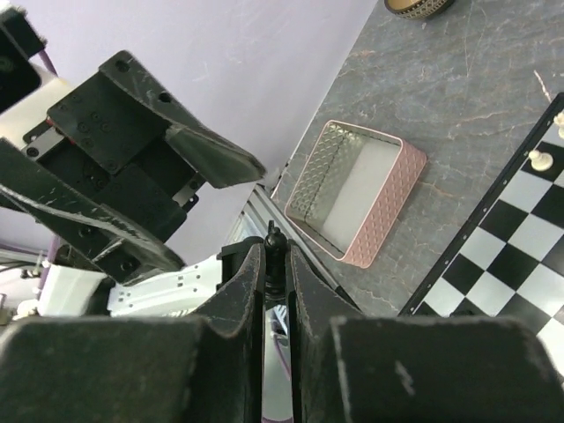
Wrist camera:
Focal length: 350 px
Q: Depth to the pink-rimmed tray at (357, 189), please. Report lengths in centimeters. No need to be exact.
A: 52 cm
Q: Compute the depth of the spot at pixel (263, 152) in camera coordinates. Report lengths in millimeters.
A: 746 mm
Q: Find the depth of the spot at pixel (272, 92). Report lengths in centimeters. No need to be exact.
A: 69 cm
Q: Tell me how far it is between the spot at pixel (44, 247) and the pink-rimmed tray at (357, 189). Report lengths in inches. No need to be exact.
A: 24 in
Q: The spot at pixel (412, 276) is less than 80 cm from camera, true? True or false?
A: True
